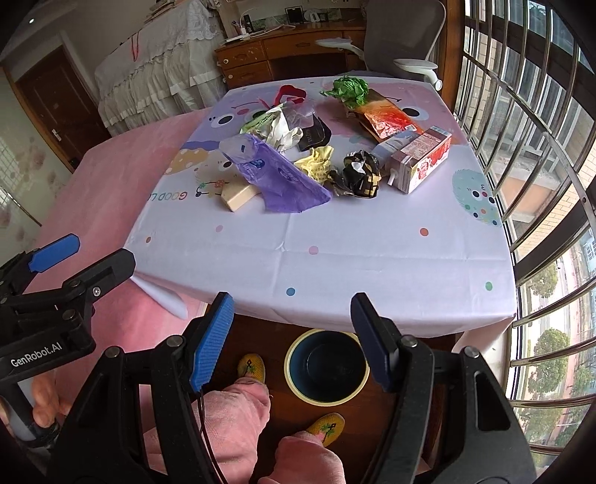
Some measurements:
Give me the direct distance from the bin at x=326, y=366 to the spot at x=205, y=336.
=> ~83.2 cm
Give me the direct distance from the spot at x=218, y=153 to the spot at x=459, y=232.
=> ~47.3 cm
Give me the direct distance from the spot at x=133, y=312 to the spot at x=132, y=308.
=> ~0.9 cm
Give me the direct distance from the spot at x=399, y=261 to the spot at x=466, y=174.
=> ~22.1 cm
